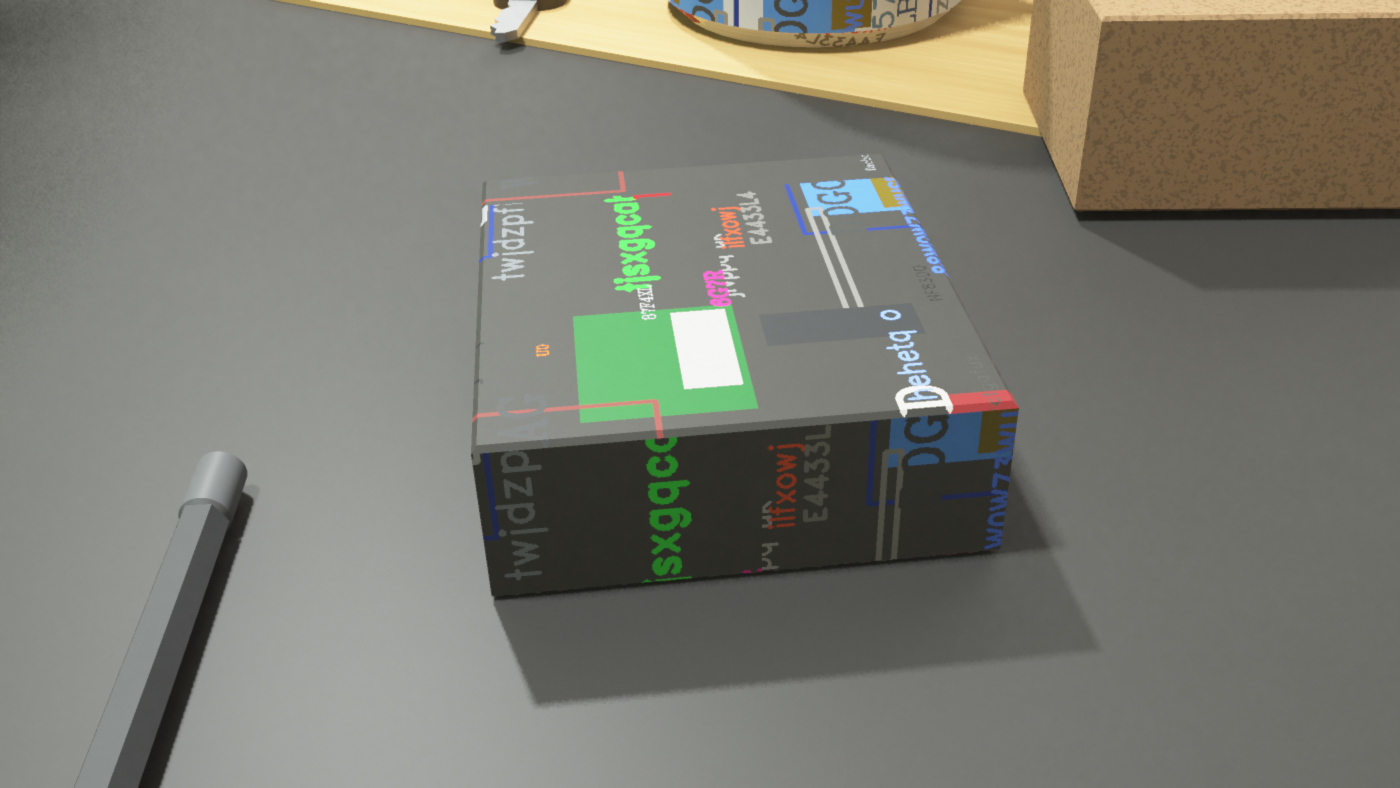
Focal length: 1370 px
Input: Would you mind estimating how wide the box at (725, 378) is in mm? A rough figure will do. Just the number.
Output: 73
